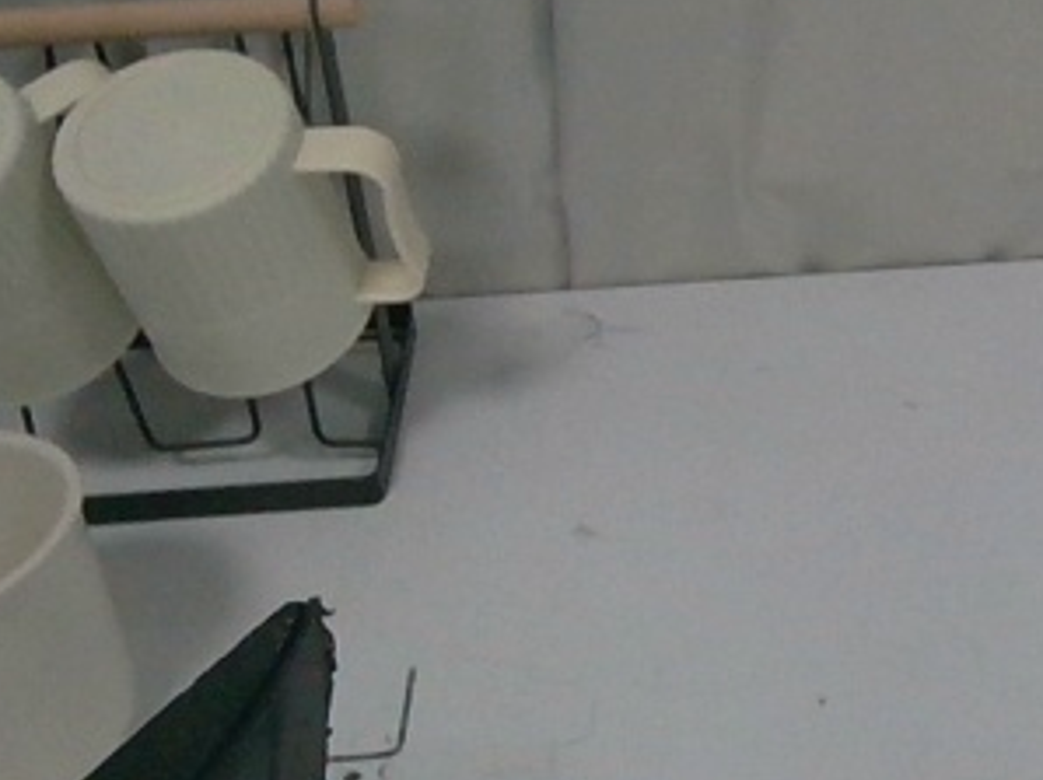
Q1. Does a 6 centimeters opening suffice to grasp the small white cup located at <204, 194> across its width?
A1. No

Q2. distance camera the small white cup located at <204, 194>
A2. Its depth is about 16.8 inches.

